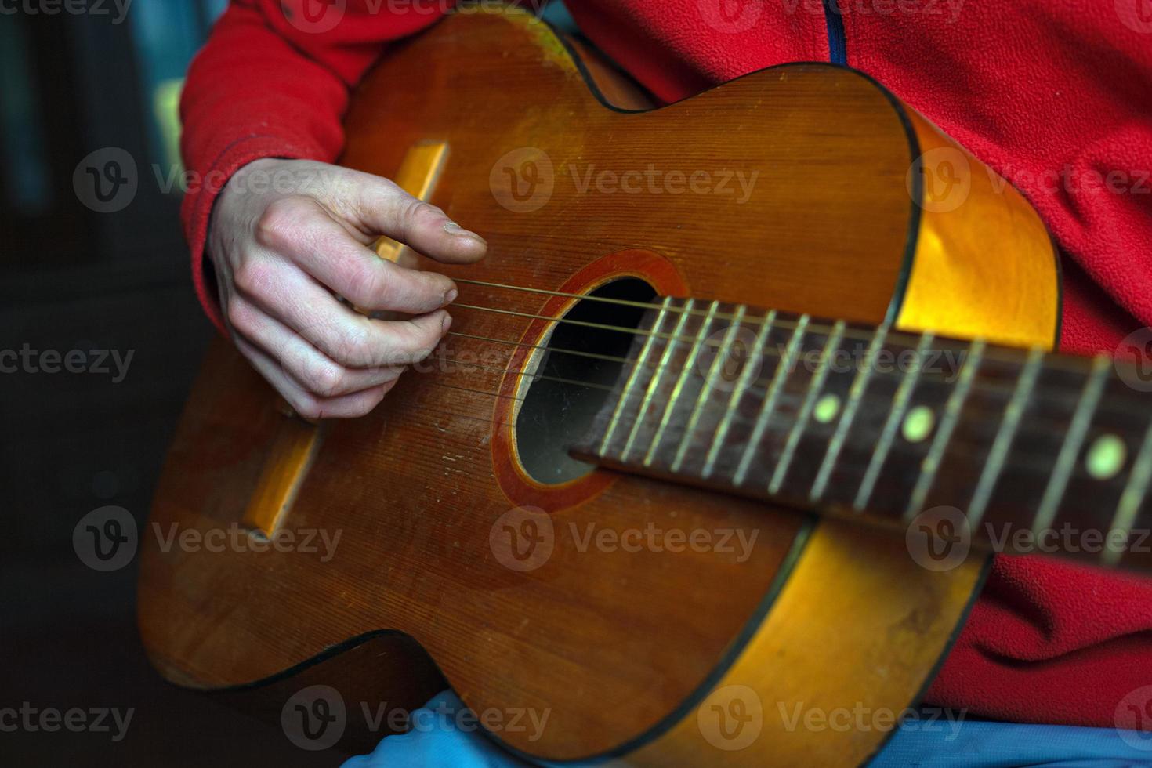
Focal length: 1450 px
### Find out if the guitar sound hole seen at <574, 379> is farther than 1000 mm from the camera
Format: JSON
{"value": false}

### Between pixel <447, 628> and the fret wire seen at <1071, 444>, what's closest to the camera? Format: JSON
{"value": "fret wire seen at <1071, 444>"}

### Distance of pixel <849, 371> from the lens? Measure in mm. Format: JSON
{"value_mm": 423}

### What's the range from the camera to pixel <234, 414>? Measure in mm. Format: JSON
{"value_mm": 679}

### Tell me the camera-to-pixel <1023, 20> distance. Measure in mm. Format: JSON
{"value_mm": 504}

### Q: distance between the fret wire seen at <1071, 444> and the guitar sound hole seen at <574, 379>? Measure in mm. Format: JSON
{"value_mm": 222}

